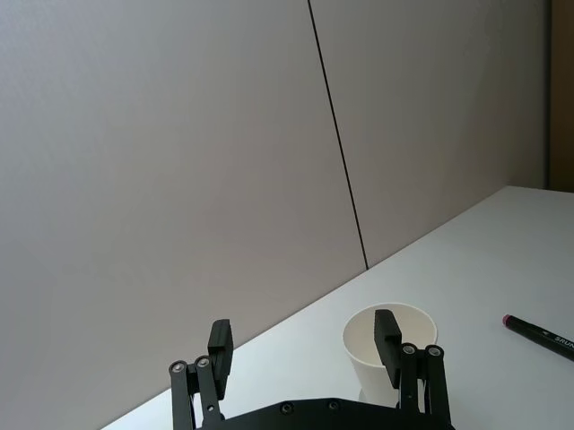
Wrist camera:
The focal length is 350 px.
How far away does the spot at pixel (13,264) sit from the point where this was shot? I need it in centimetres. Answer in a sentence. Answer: Relative to the camera, the spot at pixel (13,264) sits at a depth of 38.1 centimetres.
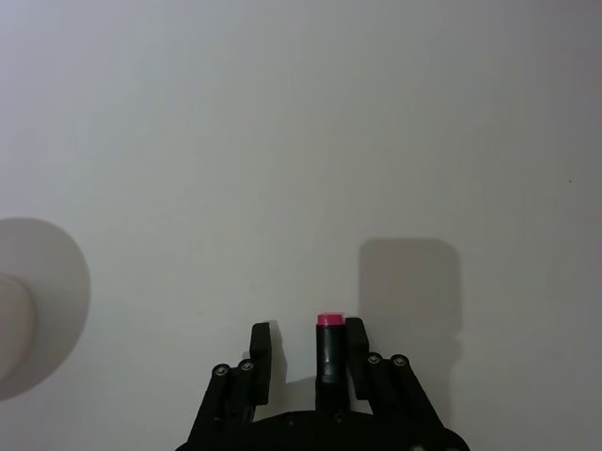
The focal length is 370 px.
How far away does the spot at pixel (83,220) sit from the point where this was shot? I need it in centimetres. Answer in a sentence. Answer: Relative to the camera, the spot at pixel (83,220) sits at a depth of 21.2 centimetres.
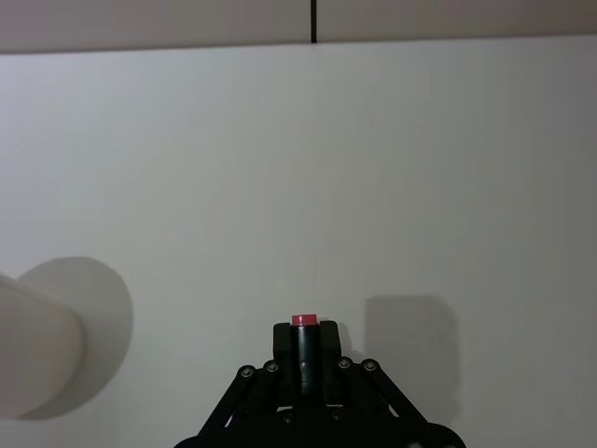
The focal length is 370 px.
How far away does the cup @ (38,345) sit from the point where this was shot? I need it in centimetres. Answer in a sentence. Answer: Relative to the camera, the cup @ (38,345) sits at a depth of 17.6 centimetres.
